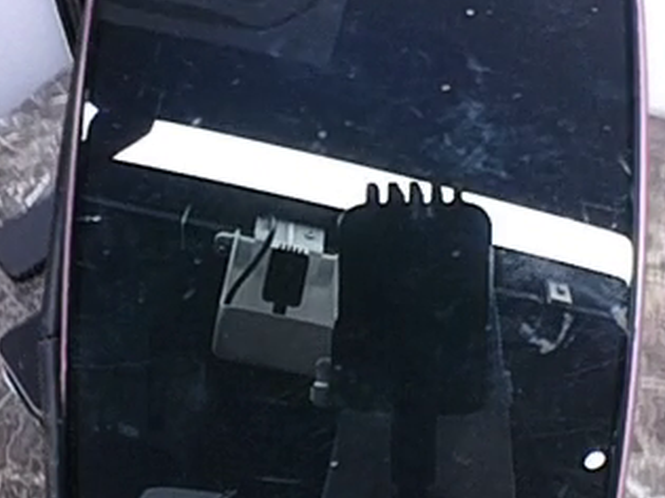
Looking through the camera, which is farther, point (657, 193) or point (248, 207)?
point (657, 193)

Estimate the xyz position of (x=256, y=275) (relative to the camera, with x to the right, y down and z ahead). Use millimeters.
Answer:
(-8, 3, 81)

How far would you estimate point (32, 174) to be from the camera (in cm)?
57.7

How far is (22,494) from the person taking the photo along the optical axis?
0.347m

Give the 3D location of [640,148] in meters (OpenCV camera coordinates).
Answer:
(0.035, -0.012, 0.077)

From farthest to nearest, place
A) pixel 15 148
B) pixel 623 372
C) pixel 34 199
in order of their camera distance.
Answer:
pixel 15 148, pixel 34 199, pixel 623 372

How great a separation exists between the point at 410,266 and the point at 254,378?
0.85 inches

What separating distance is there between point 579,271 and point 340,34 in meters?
0.038

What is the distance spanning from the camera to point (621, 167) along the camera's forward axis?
7.7cm

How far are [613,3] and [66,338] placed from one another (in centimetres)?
7.6

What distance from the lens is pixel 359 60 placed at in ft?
0.262

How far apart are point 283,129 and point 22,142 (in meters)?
0.617

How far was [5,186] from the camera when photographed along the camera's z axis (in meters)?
0.568

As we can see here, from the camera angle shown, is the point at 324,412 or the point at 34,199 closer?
the point at 324,412

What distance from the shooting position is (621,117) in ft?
0.253

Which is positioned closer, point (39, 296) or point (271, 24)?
point (271, 24)

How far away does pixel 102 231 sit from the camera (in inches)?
3.25

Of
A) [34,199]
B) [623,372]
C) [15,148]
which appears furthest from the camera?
[15,148]

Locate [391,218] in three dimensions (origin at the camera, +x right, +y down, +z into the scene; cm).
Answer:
(0.6, -0.3, 7.9)

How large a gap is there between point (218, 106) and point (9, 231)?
0.490m

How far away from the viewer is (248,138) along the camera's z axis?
8.1cm

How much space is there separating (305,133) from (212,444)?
3.7 cm

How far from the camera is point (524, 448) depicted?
3.04 inches
